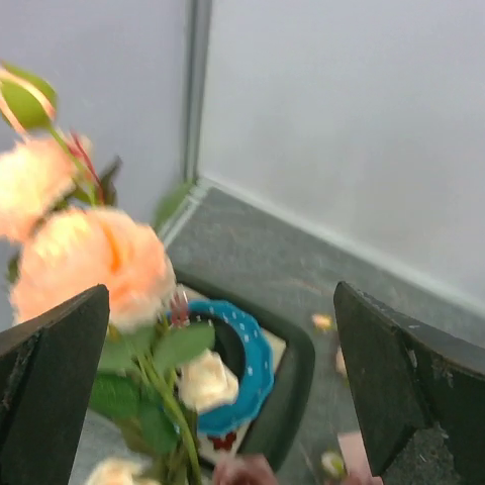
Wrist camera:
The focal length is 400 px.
Tell me whether the cream rose at (207, 386) sits left of the fingers. -> Yes.
Going 4 cm along the direction the fingers point: short of the cream rose at (207, 386) still? -> No.
